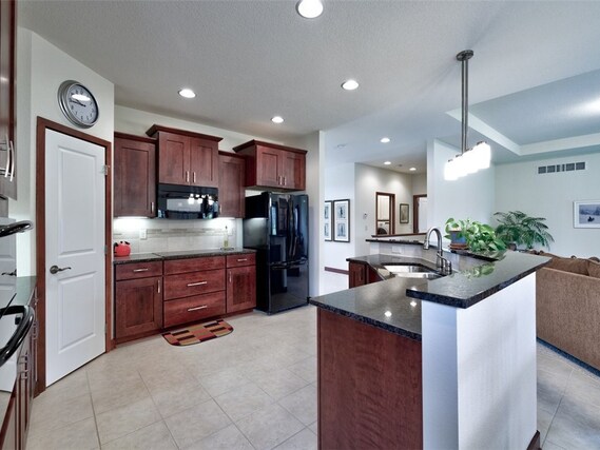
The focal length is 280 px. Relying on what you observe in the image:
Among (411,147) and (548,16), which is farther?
(411,147)

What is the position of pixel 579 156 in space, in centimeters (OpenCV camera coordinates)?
(598, -147, 591)

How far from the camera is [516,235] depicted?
6366 millimetres

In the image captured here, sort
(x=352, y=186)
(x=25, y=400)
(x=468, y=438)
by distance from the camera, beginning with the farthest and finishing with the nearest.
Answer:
1. (x=352, y=186)
2. (x=25, y=400)
3. (x=468, y=438)

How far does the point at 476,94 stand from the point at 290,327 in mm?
3405

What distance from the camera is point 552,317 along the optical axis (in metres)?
2.78

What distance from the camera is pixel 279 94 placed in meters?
3.08

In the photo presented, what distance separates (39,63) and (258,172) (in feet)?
7.76

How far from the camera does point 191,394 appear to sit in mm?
2135

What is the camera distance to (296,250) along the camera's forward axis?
412 cm

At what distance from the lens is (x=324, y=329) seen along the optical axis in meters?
1.38

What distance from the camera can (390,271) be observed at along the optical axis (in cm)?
265

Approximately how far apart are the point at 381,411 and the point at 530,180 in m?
7.68

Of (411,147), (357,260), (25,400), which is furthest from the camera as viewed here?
(411,147)

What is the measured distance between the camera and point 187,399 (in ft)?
6.80

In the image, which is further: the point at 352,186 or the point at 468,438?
the point at 352,186

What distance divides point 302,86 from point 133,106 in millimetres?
2107

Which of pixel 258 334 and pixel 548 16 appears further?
pixel 258 334

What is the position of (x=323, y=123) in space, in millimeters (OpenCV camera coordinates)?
(339, -1456, 4030)

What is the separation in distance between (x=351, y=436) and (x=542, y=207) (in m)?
7.56

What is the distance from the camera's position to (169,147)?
3431 millimetres

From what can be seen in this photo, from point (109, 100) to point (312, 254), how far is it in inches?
124

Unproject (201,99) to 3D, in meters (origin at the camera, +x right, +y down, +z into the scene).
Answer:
(-1.11, -1.43, 3.21)
